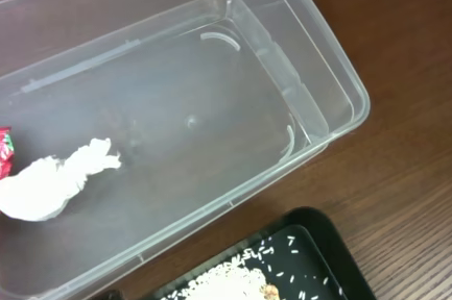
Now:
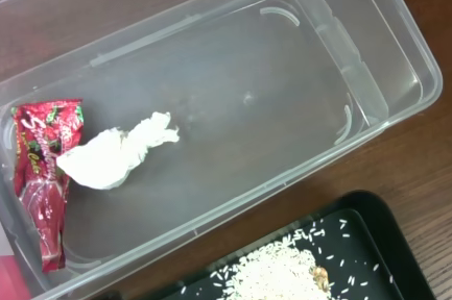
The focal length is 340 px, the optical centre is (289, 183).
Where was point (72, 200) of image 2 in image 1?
[4, 234]
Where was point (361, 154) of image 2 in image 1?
[306, 171]
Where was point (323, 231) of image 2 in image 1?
[271, 249]
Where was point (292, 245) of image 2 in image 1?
[242, 265]
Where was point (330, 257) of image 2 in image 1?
[280, 274]
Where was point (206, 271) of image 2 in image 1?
[154, 298]
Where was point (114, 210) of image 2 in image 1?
[51, 242]
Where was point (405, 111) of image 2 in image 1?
[340, 129]
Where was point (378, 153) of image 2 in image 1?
[322, 170]
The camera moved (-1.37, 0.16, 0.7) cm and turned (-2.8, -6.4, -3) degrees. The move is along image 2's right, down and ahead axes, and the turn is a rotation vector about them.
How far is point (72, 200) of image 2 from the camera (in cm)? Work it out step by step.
Match in image 1: (4, 234)
Lens distortion: small
With the camera's turn undone = (4, 234) rotated by (2.8, 6.4, 3) degrees = (63, 201)
Shift in x = 63 − 72 = -9 px, too small to triangulate
Depth by eye ≈ 27.5 cm
